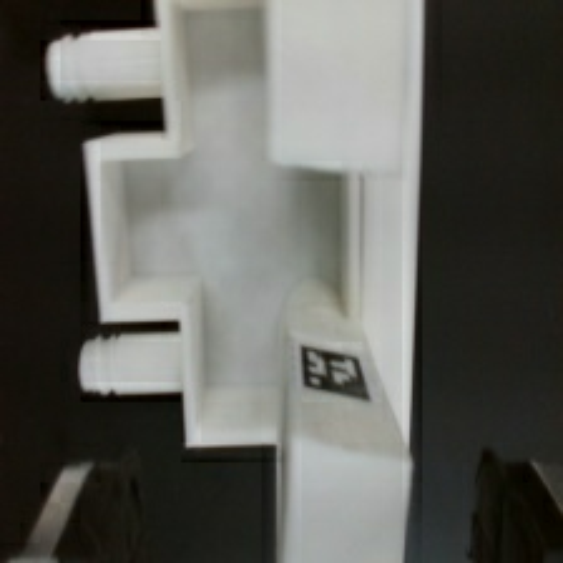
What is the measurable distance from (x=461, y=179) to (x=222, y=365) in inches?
4.65

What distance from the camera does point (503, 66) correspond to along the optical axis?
16.9 cm

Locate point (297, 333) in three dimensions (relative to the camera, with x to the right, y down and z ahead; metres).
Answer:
(0.004, 0.011, 0.139)

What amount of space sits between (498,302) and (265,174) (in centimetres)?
11.3

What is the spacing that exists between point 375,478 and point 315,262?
0.087 metres

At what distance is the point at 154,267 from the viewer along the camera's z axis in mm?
179

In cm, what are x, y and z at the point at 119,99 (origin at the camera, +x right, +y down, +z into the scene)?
(-6.5, -3.9, 15.7)

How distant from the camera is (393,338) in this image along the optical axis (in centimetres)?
15.5

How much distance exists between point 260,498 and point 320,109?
0.471 feet

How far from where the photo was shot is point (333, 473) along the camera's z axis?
0.322ft

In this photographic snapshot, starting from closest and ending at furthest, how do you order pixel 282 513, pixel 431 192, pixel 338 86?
pixel 338 86 < pixel 282 513 < pixel 431 192

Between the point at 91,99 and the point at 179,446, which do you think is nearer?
the point at 91,99

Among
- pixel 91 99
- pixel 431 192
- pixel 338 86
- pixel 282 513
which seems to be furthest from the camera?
pixel 431 192

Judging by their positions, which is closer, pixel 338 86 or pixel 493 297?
pixel 338 86

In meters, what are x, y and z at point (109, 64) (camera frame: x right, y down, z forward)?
(-0.066, -0.045, 0.149)

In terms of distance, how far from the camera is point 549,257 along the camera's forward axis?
0.182 meters

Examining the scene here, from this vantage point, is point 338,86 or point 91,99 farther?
point 91,99

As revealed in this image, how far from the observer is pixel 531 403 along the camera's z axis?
0.193m

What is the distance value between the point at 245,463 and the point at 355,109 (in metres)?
0.138

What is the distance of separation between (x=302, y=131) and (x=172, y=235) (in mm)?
107

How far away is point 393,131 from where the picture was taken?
0.280 ft

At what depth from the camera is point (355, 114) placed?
0.277 feet

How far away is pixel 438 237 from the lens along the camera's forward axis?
180 mm
